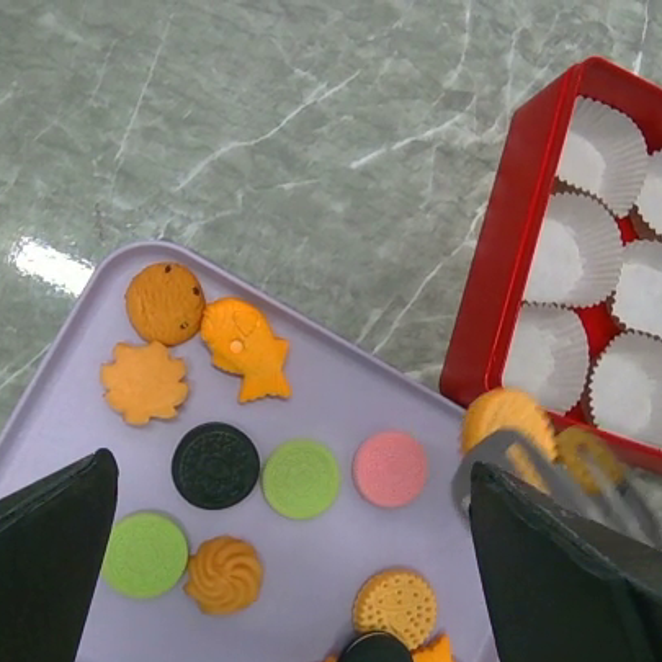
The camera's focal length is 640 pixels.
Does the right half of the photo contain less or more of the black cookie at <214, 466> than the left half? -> Less
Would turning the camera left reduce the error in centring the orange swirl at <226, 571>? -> Yes
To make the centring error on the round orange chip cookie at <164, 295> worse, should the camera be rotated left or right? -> Right
